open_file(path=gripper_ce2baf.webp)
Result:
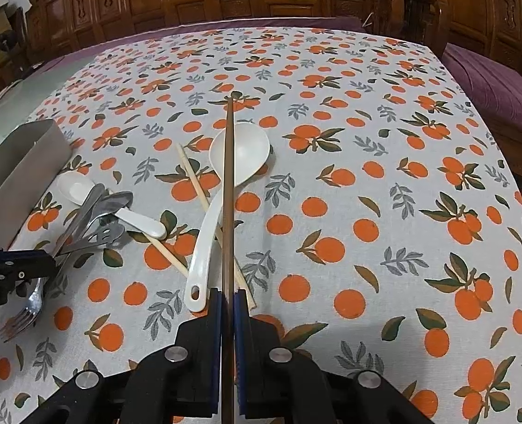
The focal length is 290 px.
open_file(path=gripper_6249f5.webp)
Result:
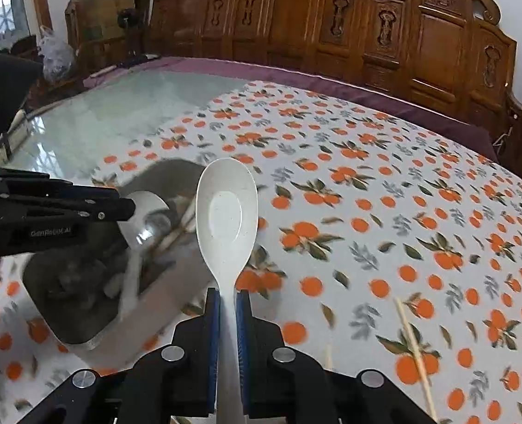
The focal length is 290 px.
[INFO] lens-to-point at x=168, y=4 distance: 1456 mm
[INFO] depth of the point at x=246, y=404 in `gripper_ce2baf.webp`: 63 mm
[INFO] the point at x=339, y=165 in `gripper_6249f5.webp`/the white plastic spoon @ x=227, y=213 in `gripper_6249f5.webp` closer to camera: the white plastic spoon @ x=227, y=213 in `gripper_6249f5.webp`
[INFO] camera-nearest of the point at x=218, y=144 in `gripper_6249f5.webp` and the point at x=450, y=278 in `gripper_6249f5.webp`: the point at x=450, y=278 in `gripper_6249f5.webp`
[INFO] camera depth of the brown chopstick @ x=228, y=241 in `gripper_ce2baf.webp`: 136 mm
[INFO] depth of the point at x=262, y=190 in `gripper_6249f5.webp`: 349 mm
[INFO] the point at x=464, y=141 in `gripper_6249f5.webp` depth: 809 mm
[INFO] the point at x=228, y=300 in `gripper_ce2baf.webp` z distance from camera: 115 mm
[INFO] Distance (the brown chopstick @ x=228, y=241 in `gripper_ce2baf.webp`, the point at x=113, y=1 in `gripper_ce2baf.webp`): 1662 mm
